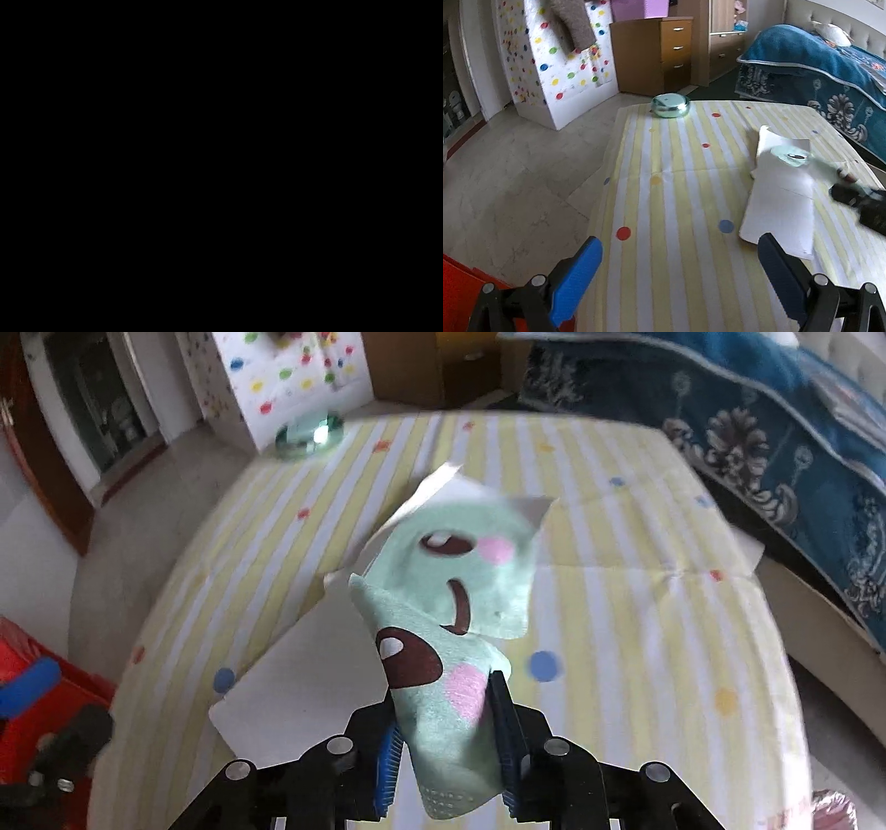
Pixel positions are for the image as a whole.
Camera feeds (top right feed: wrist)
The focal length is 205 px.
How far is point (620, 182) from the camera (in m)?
0.23
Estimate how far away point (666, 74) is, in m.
1.23
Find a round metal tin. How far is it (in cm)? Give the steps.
Position in the image: (670, 106)
Edges: (650, 105), (689, 105)
Size in pixels = 689 - 650 = 39 px
True size ≈ 6.6 cm
Depth = focal length * true size / size in pixels = 205 * 6.6 / 39 = 34.7 cm
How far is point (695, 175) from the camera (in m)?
0.24
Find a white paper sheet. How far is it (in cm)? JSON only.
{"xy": [779, 205], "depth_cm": 20.2}
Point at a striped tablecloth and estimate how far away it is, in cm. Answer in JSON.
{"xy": [673, 166], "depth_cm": 24.9}
